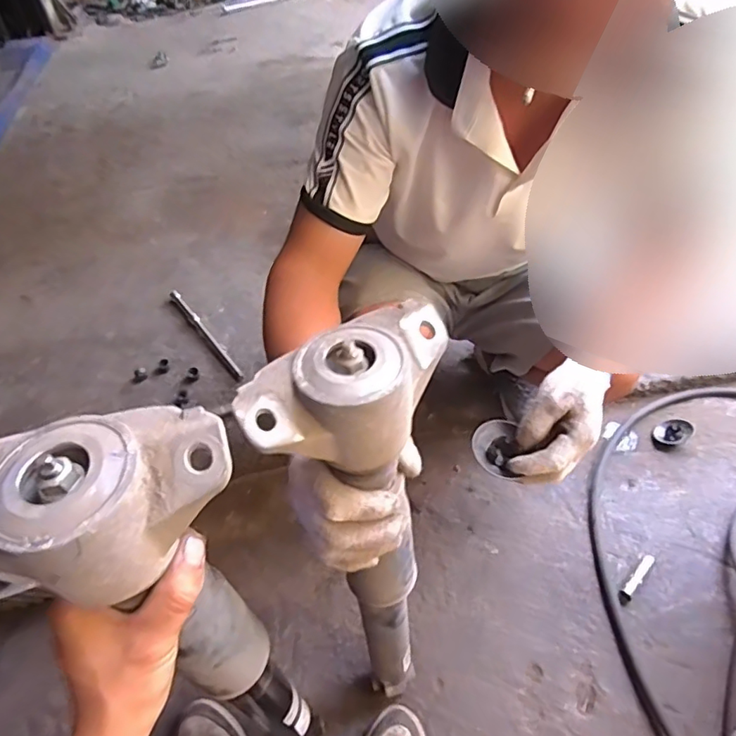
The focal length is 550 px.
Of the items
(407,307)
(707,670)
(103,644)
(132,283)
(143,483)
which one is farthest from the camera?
(132,283)

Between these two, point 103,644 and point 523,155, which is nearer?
point 103,644

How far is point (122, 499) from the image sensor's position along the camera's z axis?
0.802 ft

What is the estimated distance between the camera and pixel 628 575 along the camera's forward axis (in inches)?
34.32

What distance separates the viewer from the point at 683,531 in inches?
36.88

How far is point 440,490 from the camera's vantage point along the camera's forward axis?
1.07m

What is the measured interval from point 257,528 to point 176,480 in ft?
3.06

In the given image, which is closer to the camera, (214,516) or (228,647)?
(228,647)

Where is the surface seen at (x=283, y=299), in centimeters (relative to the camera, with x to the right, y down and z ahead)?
(-10.0, -8.1, 64.5)

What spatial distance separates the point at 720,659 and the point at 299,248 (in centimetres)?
83.6

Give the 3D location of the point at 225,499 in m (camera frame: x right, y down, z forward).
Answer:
(-0.278, 0.257, 1.067)

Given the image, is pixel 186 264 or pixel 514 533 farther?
pixel 186 264

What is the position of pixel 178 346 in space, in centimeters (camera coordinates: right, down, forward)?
(-45.7, -5.2, 132.0)

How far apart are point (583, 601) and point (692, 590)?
0.17 metres

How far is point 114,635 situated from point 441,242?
572 millimetres

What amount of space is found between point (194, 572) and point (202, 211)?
1.55 m

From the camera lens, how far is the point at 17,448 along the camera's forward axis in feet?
0.88

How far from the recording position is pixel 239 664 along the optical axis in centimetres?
42.0

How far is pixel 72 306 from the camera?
1.49m

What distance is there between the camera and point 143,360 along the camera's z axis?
1328 mm

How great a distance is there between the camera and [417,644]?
826mm

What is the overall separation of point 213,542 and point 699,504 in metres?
0.88

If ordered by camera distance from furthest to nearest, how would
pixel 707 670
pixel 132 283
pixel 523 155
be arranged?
pixel 132 283, pixel 707 670, pixel 523 155
